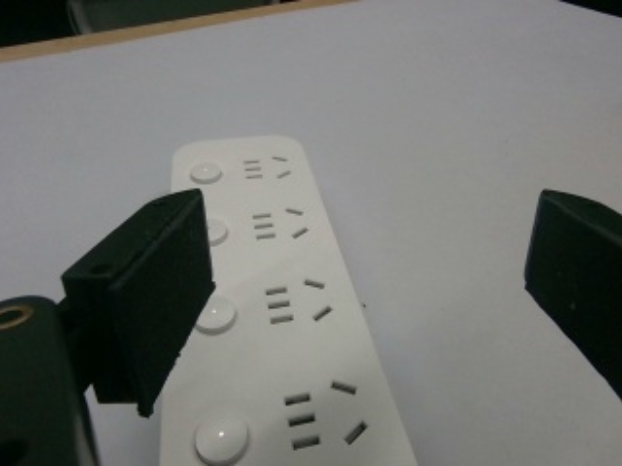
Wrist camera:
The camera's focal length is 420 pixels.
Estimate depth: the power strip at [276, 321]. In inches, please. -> Around 6.0 in.
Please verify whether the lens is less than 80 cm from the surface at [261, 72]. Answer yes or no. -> yes
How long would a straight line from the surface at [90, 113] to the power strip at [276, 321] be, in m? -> The distance is about 0.262 m.
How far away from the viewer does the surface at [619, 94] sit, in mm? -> I'd say 361 mm.
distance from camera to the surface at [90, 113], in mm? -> It's about 326 mm away.
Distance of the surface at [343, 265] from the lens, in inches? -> Looks like 6.7 in.
